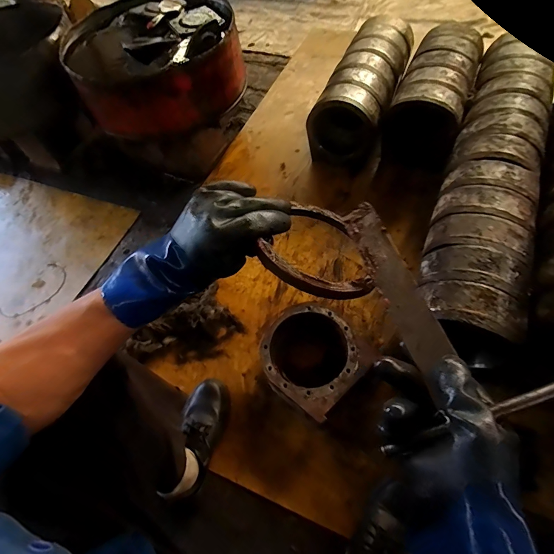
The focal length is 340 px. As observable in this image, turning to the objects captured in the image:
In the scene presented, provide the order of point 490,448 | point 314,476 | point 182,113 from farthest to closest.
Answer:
point 182,113 > point 314,476 > point 490,448

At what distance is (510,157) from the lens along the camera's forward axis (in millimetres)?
799

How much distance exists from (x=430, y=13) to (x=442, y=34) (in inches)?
27.83

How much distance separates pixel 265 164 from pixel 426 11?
1.186m

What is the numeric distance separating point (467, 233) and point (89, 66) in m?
1.188

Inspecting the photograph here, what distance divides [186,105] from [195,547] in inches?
43.69

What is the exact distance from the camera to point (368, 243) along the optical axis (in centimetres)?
36.4

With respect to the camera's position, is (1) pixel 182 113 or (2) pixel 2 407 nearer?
(2) pixel 2 407

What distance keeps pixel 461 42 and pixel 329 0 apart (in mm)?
1018

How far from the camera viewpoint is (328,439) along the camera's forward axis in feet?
2.461

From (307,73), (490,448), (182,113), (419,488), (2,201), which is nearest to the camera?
(490,448)

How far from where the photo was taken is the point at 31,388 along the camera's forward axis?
1.079 ft

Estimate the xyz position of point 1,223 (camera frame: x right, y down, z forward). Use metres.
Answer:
(-0.930, -0.182, 1.151)

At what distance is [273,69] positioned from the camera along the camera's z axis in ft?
4.931

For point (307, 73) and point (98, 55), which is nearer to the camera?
point (98, 55)

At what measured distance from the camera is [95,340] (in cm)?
36.4

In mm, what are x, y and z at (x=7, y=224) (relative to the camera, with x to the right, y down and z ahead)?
(-914, -180, 1156)

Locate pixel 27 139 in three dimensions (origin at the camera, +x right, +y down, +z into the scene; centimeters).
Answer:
(-88.7, -48.8, 121.3)

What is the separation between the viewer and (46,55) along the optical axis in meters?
1.045

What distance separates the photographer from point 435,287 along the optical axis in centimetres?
69.2

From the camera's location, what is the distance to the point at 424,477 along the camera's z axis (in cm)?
25.6

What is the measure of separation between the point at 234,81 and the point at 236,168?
27.5cm

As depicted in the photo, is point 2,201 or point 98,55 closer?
point 98,55
